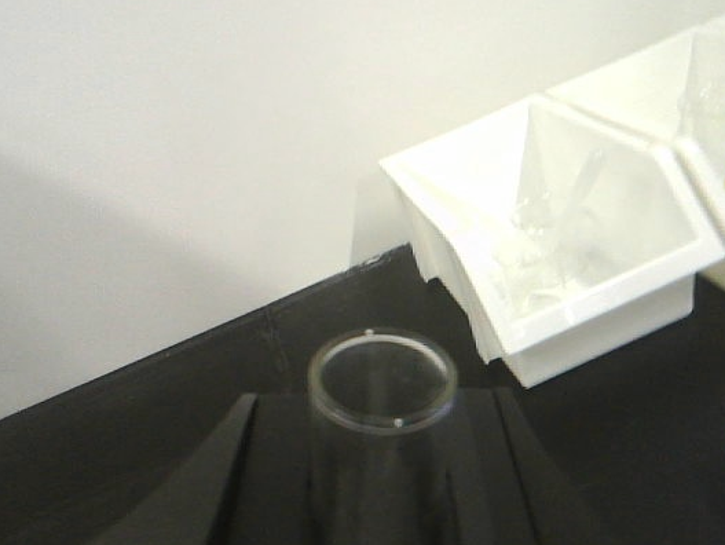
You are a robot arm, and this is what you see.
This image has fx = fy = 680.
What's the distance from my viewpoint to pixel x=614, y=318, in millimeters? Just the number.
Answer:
436
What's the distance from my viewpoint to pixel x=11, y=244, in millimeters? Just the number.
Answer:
589
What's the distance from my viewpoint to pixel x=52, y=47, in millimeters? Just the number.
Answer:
535
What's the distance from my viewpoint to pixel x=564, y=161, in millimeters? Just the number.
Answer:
549
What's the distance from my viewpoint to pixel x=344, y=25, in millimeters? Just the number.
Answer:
581
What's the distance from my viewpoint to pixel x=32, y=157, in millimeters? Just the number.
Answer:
564
